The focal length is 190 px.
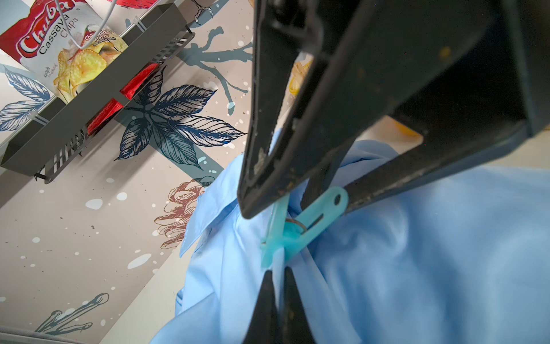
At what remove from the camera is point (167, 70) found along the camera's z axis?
0.542m

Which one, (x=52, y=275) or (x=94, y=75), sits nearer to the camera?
(x=94, y=75)

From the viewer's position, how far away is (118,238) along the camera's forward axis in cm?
56.1

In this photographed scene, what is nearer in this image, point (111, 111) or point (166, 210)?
point (111, 111)

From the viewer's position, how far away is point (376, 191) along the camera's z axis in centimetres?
7.4

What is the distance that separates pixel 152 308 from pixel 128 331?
0.302 feet

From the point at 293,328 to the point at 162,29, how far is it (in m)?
0.484

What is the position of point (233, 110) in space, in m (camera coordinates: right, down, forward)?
(-0.138, -0.183, 0.655)

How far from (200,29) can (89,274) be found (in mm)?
725

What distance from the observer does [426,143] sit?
6.6 centimetres

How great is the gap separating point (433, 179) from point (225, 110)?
2.108ft

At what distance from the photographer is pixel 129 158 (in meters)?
0.539

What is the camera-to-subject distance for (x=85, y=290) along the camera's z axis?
0.543 metres

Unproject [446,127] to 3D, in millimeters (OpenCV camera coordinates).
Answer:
(56, -12, 63)

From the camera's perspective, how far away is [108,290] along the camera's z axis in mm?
571

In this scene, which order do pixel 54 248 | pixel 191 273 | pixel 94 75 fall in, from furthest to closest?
pixel 54 248
pixel 94 75
pixel 191 273

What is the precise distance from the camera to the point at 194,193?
640 millimetres
